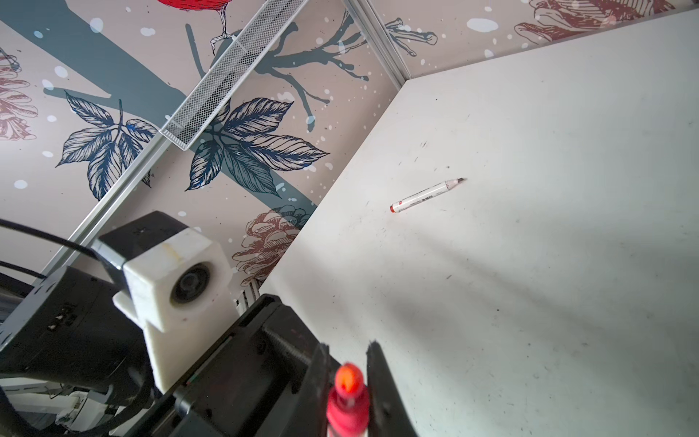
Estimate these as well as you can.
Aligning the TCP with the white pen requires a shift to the right.
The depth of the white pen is 43 cm.
